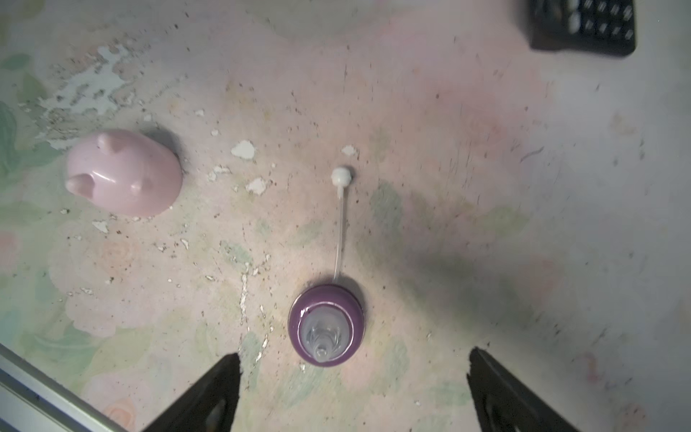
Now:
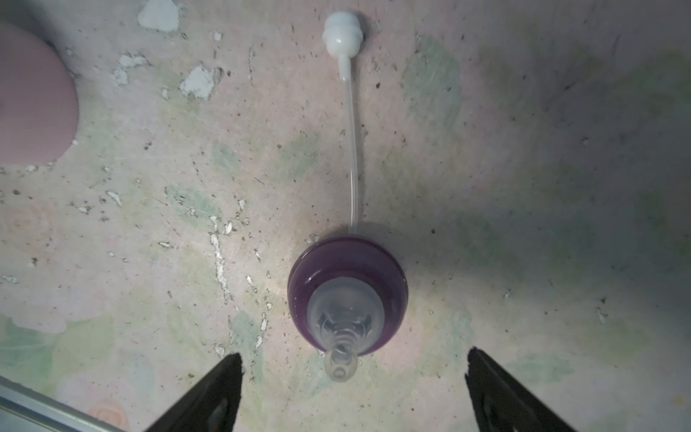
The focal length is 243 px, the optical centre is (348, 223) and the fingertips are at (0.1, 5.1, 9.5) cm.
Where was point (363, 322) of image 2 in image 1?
[336, 338]
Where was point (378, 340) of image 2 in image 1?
[345, 353]
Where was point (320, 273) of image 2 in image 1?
[312, 303]
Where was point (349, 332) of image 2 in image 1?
[327, 341]
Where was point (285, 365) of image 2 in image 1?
[274, 378]
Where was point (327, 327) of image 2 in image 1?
[312, 339]
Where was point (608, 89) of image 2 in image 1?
[477, 219]
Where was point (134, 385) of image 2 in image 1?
[151, 387]
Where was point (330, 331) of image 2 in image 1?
[314, 341]
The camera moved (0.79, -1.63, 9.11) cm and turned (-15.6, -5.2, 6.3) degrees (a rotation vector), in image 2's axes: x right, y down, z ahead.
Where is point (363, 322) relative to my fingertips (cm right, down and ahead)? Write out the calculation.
Match in image 1: (336, 338)
Lens distortion: small, but non-square pixels can throw off triangulation
Estimated depth ≈ 11.8 cm
Right of the camera ≈ 0.7 cm
Down from the camera ≈ 4.4 cm
Offset = (right, down, depth) - fingertips = (0.7, 4.4, 11.8) - (0.1, 5.1, 9.5) = (0.6, -0.7, 2.3) cm
Between the fingers? no
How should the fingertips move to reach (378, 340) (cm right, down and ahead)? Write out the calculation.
Match in image 1: (345, 353)
Lens distortion: small
Corrected for the turn = (345, 353) rotated by (15.6, 5.2, -6.3) degrees = (376, 276)
Shift in y = 276 - 340 = -64 px
Pixels from centre = 276 - 223 = 53 px
Depth = (focal length · move down - pixels from centre · move ahead) / shift = (243 · (-1.63) - 53 · 9.11) / (-64) = (-396.09 - 482.83) / (-64) = -878.92 / (-64) = 13.7 cm
Right of the camera ≈ 1.7 cm
Down from the camera ≈ 6.1 cm
Offset = (right, down, depth) - fingertips = (1.7, 6.1, 13.7) - (0.1, 5.1, 9.5) = (1.6, 1.0, 4.2) cm
Between the fingers? no
